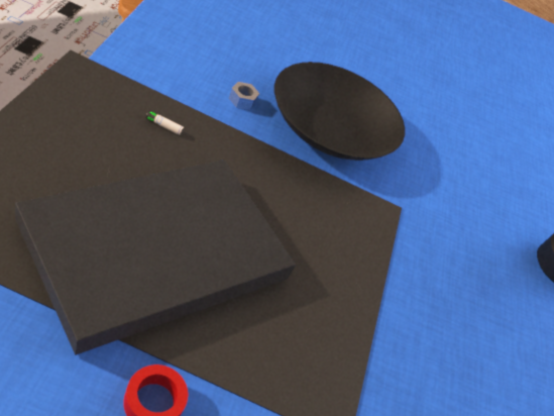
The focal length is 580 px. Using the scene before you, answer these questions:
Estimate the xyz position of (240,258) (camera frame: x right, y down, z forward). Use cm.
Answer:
(-3.5, 4.9, 55.3)

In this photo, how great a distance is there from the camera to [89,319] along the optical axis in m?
0.461

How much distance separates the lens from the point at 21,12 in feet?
6.932

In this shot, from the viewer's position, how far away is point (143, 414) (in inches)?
17.10

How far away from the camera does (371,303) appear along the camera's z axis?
60.5cm

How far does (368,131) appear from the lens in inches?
31.27

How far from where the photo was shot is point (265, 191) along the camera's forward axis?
0.663m

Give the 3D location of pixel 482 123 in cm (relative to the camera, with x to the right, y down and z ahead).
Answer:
(32.0, -13.1, 92.2)

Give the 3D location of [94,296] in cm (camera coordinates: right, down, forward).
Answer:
(-15.2, 7.3, 47.6)

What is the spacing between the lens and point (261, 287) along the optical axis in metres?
0.568

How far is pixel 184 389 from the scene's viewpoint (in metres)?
0.458

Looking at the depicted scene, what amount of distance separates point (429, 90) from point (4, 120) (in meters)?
0.627

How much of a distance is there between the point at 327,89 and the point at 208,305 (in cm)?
40.3

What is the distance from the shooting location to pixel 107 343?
0.479m
